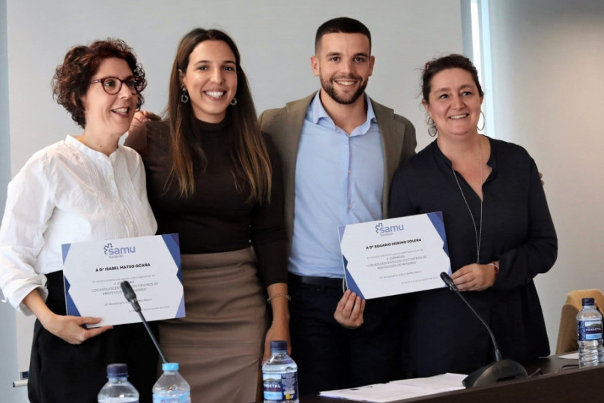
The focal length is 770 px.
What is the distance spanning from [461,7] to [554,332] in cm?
242

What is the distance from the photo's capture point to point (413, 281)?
8.86ft

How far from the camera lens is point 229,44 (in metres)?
2.84

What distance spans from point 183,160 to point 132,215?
32cm

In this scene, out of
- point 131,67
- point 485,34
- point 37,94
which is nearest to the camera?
point 131,67

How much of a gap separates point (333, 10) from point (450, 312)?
8.04ft

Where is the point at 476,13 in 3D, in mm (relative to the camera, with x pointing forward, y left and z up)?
(5473, -1249, 1342)

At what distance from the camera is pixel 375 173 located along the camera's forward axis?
309 centimetres

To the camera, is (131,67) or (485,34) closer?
(131,67)

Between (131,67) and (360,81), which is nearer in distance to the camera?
(131,67)

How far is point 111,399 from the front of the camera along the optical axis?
1.63m

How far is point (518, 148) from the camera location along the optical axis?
3051 mm

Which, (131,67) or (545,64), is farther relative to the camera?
(545,64)

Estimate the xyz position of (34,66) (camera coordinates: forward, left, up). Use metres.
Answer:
(3.89, 1.35, 0.68)

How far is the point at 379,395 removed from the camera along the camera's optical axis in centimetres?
200

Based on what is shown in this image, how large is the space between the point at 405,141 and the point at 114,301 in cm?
149

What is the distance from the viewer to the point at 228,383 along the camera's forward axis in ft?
9.10

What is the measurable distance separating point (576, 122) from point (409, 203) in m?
3.15

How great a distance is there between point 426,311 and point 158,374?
1.00 m

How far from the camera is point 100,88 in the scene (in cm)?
251

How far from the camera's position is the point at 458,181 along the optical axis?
9.61ft

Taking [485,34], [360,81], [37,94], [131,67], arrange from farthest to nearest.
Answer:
[485,34] → [37,94] → [360,81] → [131,67]

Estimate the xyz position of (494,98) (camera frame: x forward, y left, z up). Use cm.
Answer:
(560, -141, 75)
